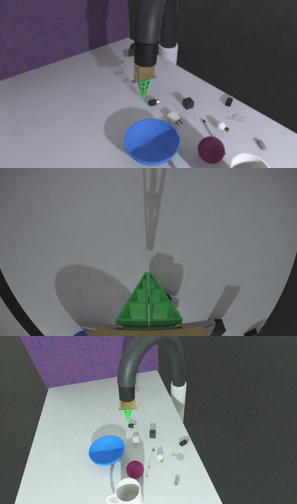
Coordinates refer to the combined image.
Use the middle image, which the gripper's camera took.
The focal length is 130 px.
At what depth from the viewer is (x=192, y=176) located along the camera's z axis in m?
0.107

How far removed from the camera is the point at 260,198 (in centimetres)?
10.3

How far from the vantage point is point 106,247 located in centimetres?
14.5

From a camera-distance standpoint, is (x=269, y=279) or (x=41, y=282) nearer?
(x=269, y=279)

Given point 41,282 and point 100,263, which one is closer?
point 100,263

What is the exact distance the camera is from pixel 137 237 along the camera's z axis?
0.450ft

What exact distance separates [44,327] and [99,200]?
449 mm

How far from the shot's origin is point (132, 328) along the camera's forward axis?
2.76 inches

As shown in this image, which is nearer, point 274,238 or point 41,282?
point 274,238

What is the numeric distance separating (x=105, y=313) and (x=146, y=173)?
0.680 feet

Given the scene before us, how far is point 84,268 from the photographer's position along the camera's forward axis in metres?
0.161

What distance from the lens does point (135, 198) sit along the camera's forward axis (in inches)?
4.77

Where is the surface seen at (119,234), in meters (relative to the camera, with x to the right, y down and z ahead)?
(-0.031, -0.019, 0.137)

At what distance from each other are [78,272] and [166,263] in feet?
0.400

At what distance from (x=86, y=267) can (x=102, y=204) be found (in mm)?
85

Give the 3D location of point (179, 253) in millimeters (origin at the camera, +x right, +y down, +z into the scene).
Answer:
(34, 1, 140)

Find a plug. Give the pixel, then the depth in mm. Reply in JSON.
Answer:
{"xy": [253, 332], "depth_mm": 187}

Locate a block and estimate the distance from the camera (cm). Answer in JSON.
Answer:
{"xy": [218, 328], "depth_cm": 16.1}

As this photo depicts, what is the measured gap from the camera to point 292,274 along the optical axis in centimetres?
80.3
